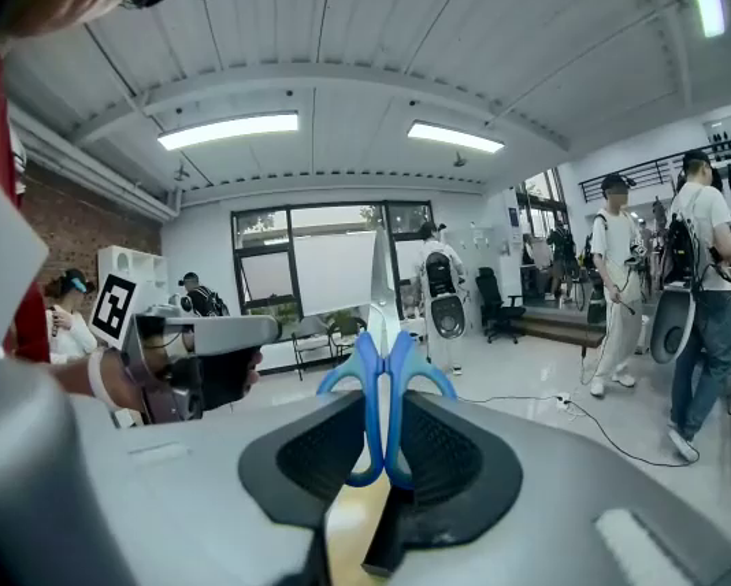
- point x=412, y=117 or point x=363, y=269 nearer camera: point x=412, y=117
- nearer of point x=403, y=204 and point x=418, y=155: point x=418, y=155
- camera-to-point x=290, y=189 distance: 9.2 ft
- nearest pick (point x=442, y=190, point x=267, y=385): point x=267, y=385
